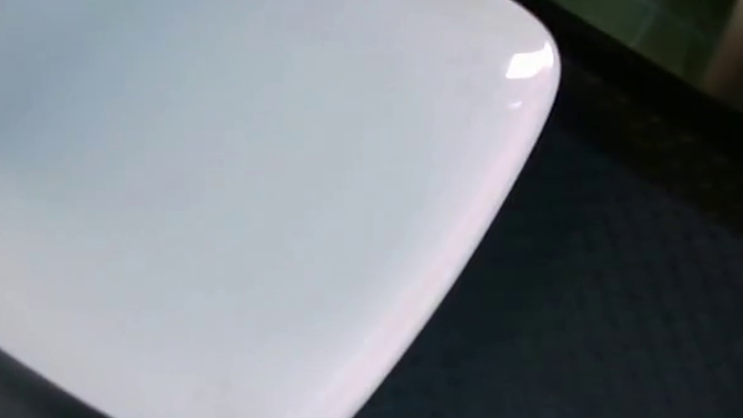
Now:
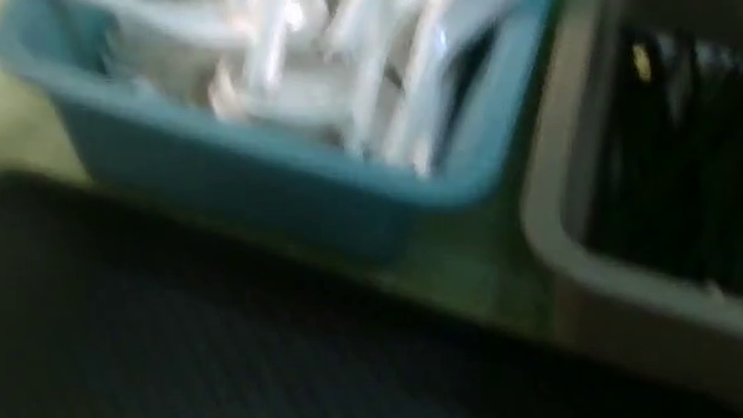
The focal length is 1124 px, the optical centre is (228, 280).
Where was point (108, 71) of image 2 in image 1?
out of view
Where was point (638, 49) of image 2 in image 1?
out of view
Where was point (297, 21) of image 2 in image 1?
out of view
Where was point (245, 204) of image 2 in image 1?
out of view
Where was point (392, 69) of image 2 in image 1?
out of view
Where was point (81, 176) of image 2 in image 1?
out of view
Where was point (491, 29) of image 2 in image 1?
out of view
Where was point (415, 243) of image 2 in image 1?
out of view
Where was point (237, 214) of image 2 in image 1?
out of view
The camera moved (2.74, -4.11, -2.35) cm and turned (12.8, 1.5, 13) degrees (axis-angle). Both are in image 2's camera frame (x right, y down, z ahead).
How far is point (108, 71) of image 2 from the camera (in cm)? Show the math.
Same point in image 1: out of view, so can't triangulate
Estimated depth ≈ 56.1 cm
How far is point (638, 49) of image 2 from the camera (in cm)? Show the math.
Same point in image 1: out of view, so can't triangulate
Estimated depth ≈ 64.7 cm
